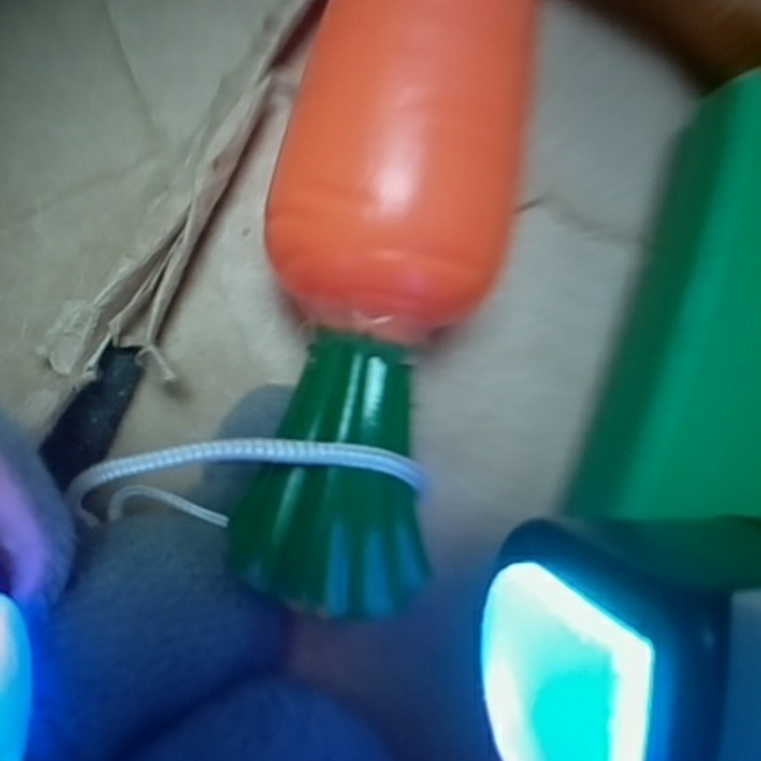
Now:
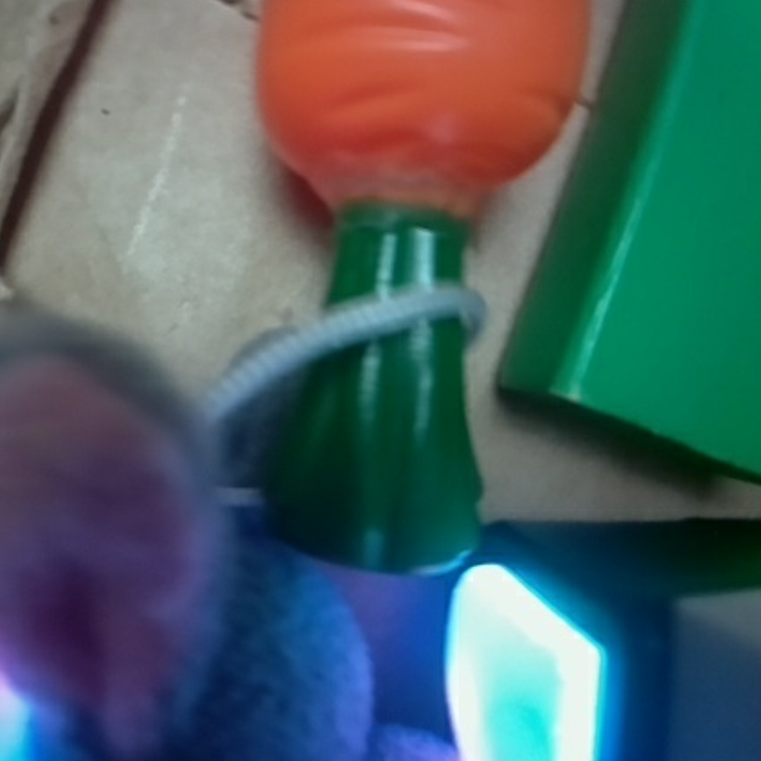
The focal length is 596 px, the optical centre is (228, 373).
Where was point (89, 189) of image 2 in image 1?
[230, 292]
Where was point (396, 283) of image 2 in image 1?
moved
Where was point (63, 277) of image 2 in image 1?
[205, 359]
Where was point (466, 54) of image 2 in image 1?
moved
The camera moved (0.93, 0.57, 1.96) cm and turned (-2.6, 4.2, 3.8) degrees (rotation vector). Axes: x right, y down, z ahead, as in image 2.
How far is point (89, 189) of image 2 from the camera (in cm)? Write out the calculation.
In image 1: (230, 292)
Lens distortion: small
With the camera's turn undone = (230, 292) rotated by (2.6, -4.2, -3.8) degrees = (180, 266)
Shift in x = 180 - 89 = 91 px
Pixels from centre = 180 - 228 = -48 px
Depth = (focal length × move right - pixels from centre × move ahead) / shift = (596 × 0.93 - (-48) × 1.96) / 91 = (554.28 - (-94.08)) / 91 = 648.36 / 91 = 7.1 cm
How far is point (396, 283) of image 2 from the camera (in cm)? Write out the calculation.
In image 1: it moved, so can't triangulate
Estimated depth ≈ 5.1 cm
